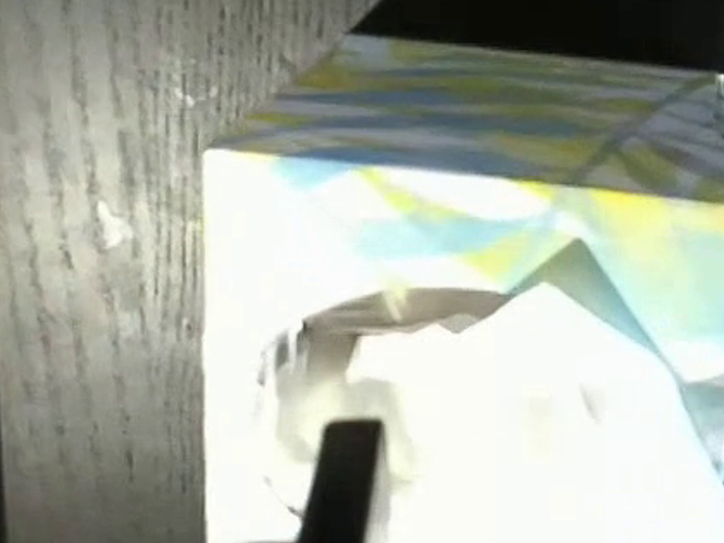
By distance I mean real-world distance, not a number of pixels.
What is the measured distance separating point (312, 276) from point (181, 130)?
0.15 metres

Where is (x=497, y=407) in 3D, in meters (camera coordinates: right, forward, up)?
(0.028, 0.254, -0.028)

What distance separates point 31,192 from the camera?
16.40 inches

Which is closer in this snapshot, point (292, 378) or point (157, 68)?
point (292, 378)

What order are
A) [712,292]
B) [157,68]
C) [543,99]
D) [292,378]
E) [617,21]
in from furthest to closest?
[157,68], [617,21], [543,99], [292,378], [712,292]

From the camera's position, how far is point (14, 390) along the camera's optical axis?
1.471ft

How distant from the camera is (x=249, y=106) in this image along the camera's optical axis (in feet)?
1.27

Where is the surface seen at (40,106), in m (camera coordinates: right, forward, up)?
(-0.097, 0.404, 0.050)

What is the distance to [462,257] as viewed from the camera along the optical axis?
0.25 metres

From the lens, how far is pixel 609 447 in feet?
0.82

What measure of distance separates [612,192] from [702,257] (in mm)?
22

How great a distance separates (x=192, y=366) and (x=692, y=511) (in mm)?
212

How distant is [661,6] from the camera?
34.6 cm

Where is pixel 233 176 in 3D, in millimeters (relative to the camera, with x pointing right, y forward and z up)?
(-25, 259, 19)

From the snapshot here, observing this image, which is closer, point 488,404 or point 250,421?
point 488,404

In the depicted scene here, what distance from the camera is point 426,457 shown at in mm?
262

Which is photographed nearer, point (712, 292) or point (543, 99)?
point (712, 292)

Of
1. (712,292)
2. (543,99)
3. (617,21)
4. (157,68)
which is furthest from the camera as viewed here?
(157,68)

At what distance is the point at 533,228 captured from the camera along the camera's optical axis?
0.25 m

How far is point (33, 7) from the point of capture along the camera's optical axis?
0.39 meters

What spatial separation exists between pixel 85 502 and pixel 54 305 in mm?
74

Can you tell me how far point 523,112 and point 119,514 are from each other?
0.23 m

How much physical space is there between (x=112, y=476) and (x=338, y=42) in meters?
0.18
